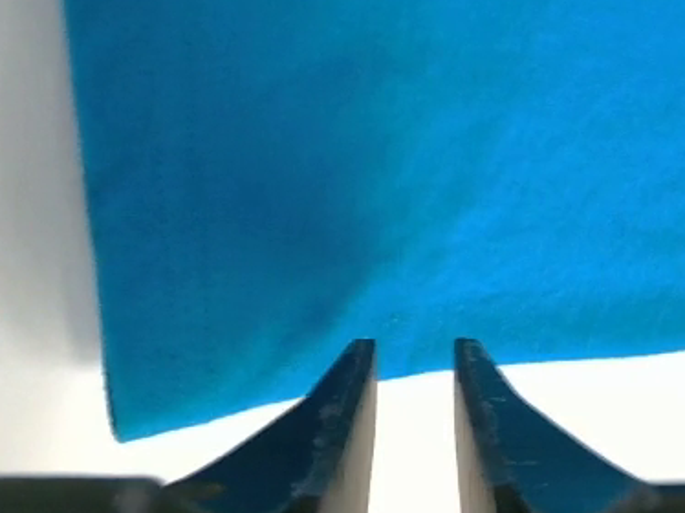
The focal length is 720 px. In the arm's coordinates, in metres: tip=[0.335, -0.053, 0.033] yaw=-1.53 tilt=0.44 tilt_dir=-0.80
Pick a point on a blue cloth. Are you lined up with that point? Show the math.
Blue cloth: pixel (554, 92)
Going straight down, the gripper lands at: (386, 308)
Gap right in the image ≈ 0.038 m
Gap up in the image ≈ 0.044 m
Image right, in the arm's axes = (cos(yaw), sin(yaw)) = (cos(-1.53), sin(-1.53)) = (0.041, -0.999)
Image up, in the arm's axes = (-sin(yaw), cos(yaw)) = (0.999, 0.041)
Move = gap right × image right + gap up × image up = 0.038 × (0.041, -0.999) + 0.044 × (0.999, 0.041) = (0.046, -0.036) m
Goal = tip + move = (0.335, -0.053) + (0.046, -0.036) = (0.381, -0.089) m
Length of the move = √(0.046² + (-0.036)²) = 0.058 m
Lined up (within 0.02 m)? 0.058 ≥ 0.02, so no
